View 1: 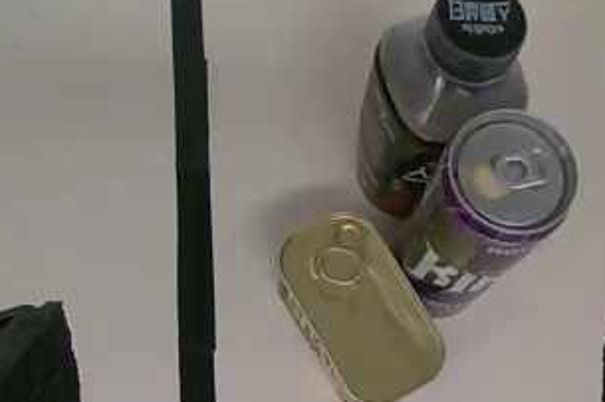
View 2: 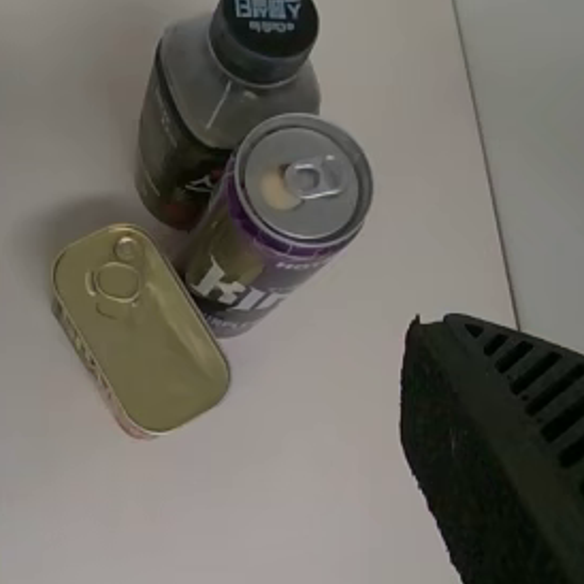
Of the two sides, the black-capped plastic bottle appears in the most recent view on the left.
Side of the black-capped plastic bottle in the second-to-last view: right.
